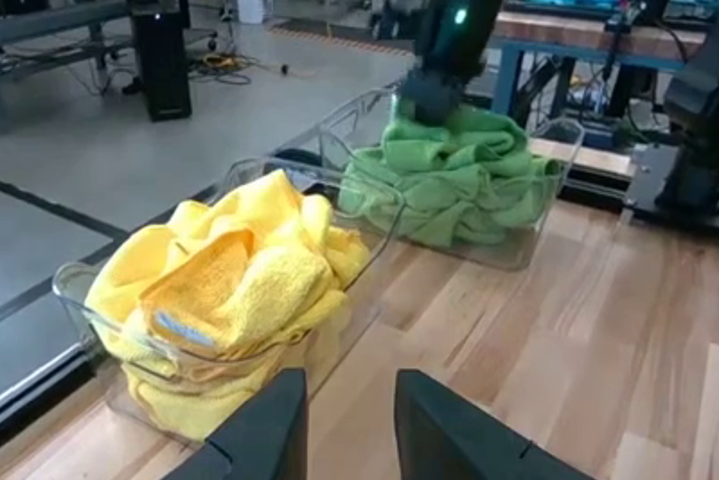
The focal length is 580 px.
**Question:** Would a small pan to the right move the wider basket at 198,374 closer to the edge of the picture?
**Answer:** yes

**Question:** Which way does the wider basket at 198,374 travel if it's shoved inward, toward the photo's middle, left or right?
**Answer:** right

